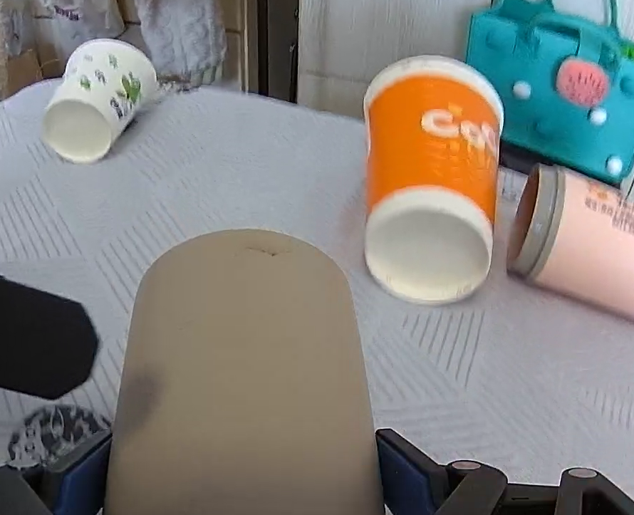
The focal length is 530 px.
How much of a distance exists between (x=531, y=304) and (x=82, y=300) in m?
0.23

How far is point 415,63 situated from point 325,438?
10.24 inches

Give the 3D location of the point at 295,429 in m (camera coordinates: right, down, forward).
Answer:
(-0.004, 0.036, 0.108)

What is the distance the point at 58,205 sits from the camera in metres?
0.30

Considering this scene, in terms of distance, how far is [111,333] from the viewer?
0.733 ft

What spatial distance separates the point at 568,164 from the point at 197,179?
2.159ft

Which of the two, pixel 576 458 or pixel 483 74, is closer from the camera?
pixel 576 458

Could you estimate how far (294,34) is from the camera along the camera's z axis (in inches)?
40.62

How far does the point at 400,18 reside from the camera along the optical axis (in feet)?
2.96

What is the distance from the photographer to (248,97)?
0.43 metres

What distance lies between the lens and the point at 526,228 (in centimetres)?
26.6

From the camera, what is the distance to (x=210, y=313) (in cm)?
12.5

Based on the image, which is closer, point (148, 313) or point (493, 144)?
point (148, 313)

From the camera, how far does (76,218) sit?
0.943 feet

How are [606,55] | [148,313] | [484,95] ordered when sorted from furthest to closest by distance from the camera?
[606,55] → [484,95] → [148,313]

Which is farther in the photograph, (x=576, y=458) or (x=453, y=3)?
(x=453, y=3)

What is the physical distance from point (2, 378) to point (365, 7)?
0.97 metres

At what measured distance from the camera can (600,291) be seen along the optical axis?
250 millimetres

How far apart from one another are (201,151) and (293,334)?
256 mm

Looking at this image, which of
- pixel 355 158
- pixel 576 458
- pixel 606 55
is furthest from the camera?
pixel 606 55

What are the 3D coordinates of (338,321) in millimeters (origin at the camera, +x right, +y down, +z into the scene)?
(6, 17, 138)

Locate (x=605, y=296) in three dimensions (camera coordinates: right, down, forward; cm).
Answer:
(15.3, 1.6, 25.0)

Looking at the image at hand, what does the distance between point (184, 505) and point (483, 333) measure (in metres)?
0.19
